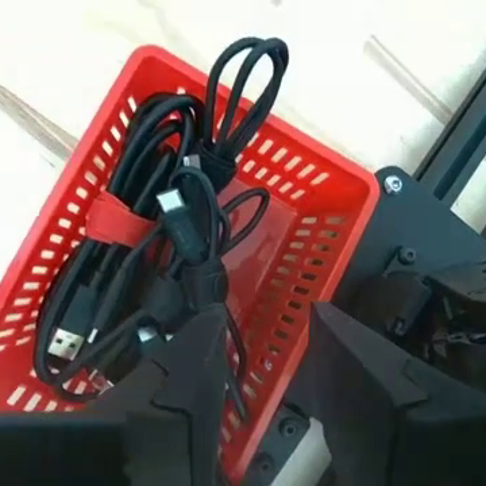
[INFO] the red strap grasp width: 2.3cm.
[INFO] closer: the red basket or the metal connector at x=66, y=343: The metal connector.
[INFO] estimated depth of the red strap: 17.2cm.
